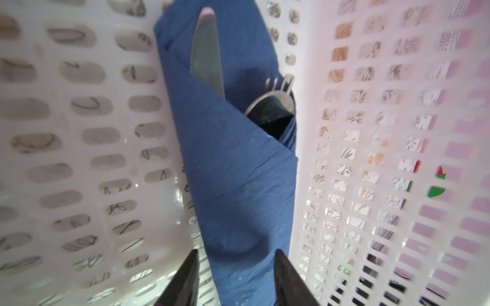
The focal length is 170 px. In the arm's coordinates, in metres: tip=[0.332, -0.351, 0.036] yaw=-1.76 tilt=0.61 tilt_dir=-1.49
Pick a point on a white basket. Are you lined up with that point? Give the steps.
White basket: pixel (62, 276)
Where the gripper would land if lowered vertically: (236, 259)
Gap right in the image ≈ -0.071 m
Gap up in the image ≈ 0.012 m (measured in the arm's xy plane; from this camera angle, the point appears below the landing spot)
Image right, in the arm's axes = (cos(yaw), sin(yaw)) = (cos(-1.76), sin(-1.76)) = (-0.188, -0.982)
Image up, in the arm's axes = (-sin(yaw), cos(yaw)) = (0.982, -0.188)
Move = gap right × image right + gap up × image up = -0.071 × (-0.188, -0.982) + 0.012 × (0.982, -0.188) = (0.025, 0.067) m
Goal = tip + move = (0.332, -0.351) + (0.025, 0.067) = (0.357, -0.284) m
Distance to move = √(0.025² + 0.067²) = 0.072 m
Lined up (within 0.02 m)? 0.072 ≥ 0.02, so no
